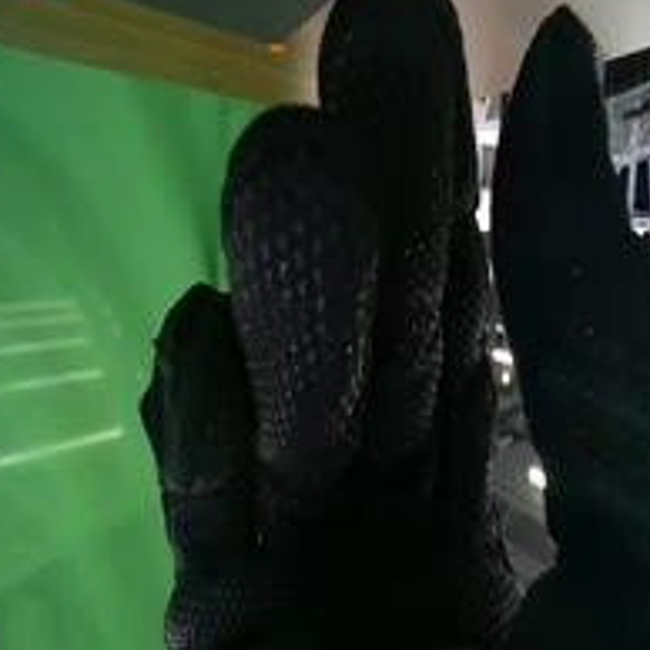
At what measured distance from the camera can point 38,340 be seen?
3.294 ft

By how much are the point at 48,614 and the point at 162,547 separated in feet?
1.016

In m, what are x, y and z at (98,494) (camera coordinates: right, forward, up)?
(-0.667, 1.112, -0.281)

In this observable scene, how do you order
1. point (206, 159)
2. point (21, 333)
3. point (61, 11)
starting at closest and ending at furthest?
1. point (61, 11)
2. point (21, 333)
3. point (206, 159)

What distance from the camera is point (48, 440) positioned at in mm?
1035

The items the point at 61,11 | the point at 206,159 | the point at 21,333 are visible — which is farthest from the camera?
the point at 206,159

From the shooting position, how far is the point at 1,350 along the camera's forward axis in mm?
969

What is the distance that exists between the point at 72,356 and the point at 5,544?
0.330 meters

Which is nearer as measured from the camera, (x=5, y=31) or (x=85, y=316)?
(x=5, y=31)

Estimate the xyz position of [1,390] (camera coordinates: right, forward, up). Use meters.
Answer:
(-0.836, 0.977, -0.095)

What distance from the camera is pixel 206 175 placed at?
1.211 meters

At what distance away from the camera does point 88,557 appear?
111.0cm

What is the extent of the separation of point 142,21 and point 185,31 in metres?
0.032

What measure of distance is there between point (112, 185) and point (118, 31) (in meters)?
0.878

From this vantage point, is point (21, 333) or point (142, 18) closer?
point (142, 18)

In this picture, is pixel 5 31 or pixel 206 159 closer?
pixel 5 31

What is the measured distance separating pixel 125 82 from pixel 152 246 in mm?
261

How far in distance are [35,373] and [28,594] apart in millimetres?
360

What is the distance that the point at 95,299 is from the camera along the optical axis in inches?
41.74

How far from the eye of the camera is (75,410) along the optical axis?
1.061 meters

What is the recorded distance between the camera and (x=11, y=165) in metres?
0.945

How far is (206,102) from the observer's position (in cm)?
118.5

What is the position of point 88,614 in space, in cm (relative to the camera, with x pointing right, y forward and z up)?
(-70.7, 112.3, -48.9)
